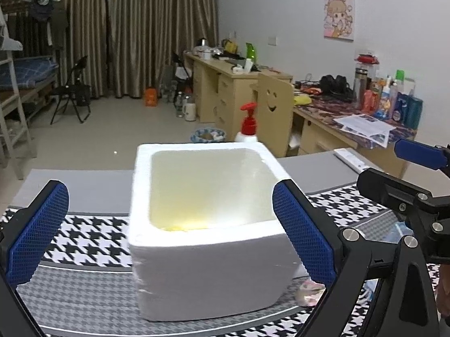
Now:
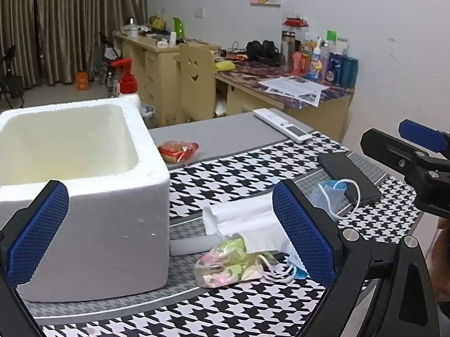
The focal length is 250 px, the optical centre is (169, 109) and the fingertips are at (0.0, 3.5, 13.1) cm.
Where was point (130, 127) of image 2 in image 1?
[275, 175]
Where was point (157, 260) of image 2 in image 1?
[276, 284]
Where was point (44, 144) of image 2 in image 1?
[178, 178]
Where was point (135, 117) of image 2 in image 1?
[275, 164]
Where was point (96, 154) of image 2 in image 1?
[223, 191]
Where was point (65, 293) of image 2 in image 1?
[186, 313]
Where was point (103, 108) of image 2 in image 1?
[240, 151]
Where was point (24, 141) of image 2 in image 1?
[165, 176]
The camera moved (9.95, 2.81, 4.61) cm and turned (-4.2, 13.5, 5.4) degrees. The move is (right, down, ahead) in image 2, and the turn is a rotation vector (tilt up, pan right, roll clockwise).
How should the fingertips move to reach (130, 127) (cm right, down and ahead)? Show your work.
Same point in image 1: (275, 175)
Lens distortion: too large to triangulate
Depth ≈ 23.7 cm
Right of the camera = (x − centre x) × depth ÷ focal length = (130 − 169) × 23.7 ÷ 250 = -3.7 cm
Down from the camera = (y − centre y) × depth ÷ focal length = (127 − 109) × 23.7 ÷ 250 = 1.7 cm
From the fingertips = (right, down, depth) − fingertips = (-3.7, 1.7, 23.7) − (0.0, 3.5, 13.1) = (-3.7, -1.8, 10.6) cm
Between the fingers? no
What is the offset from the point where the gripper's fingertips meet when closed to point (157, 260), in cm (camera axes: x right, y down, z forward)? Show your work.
Same point in image 1: (276, 284)
Lens distortion: too large to triangulate
Depth ≈ 19.4 cm
Right of the camera ≈ -1.1 cm
Down from the camera ≈ 13.6 cm
From the fingertips = (right, down, depth) − fingertips = (-1.1, 13.6, 19.4) − (0.0, 3.5, 13.1) = (-1.1, 10.1, 6.3) cm
Between the fingers? no
